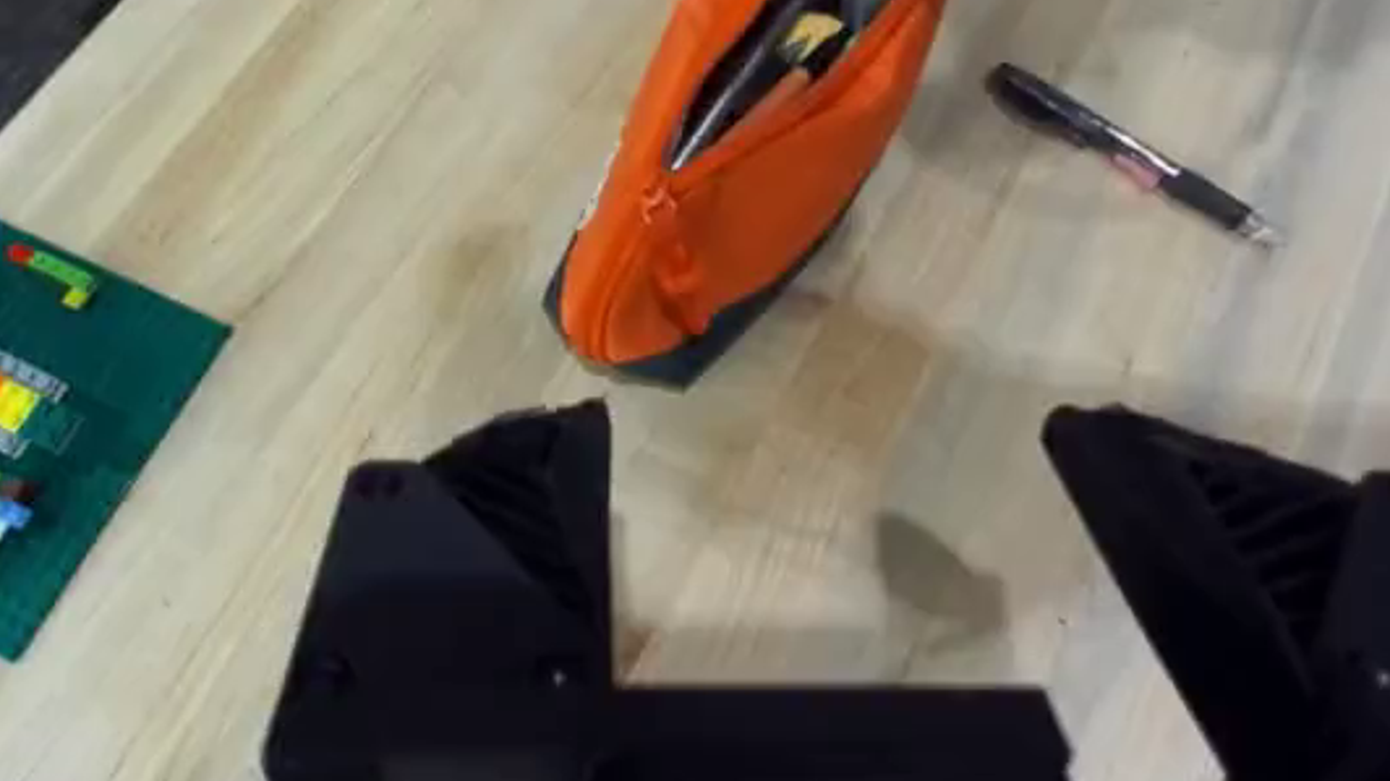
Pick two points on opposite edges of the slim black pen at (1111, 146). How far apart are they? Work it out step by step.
True size ~ 14.2 cm
Opposite edges: (991, 76), (1276, 242)
Apparent size = sqrt((1276 - 991)**2 + (242 - 76)**2) = 330 px
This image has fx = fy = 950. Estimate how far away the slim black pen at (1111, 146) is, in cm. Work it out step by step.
Depth = focal length * true size / apparent size = 950 * 14.2 / 330 = 40.9 cm
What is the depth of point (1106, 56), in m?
0.458
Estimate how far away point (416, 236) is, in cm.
44.6
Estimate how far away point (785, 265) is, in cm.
39.0
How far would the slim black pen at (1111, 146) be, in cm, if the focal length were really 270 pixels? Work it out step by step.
Depth = focal length * true size / apparent size = 270 * 14.2 / 330 = 11.6 cm
